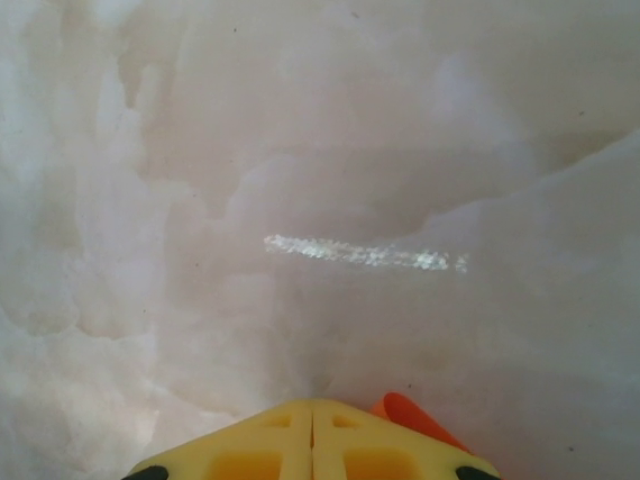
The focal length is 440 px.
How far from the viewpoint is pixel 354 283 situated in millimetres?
88

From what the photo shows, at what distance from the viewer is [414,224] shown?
0.083 meters

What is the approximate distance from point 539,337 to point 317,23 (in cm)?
7.2

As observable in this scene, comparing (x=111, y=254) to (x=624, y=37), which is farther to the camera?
(x=111, y=254)

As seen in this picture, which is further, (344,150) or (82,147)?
(82,147)

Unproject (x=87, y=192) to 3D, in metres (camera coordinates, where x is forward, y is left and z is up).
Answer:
(0.117, 0.063, 0.013)

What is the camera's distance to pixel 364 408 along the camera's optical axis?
0.090 m

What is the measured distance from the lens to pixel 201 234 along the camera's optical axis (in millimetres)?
103

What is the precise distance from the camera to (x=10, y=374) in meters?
0.139

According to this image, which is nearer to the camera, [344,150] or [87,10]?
[344,150]

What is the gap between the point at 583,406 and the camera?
0.074 metres

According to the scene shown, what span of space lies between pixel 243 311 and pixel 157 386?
0.035 m

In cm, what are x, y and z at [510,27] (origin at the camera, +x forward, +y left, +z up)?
(7.4, -3.2, 3.5)

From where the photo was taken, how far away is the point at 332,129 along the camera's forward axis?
88 mm

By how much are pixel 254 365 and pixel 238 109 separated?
0.057 metres

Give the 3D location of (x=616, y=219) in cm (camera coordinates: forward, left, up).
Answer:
(7.0, -4.7, 0.3)

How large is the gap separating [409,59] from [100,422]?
123mm

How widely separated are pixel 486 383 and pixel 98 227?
0.101 m

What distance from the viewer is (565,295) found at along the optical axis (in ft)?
0.241

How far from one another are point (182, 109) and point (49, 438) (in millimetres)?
111

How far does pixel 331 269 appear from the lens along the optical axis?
9.0cm
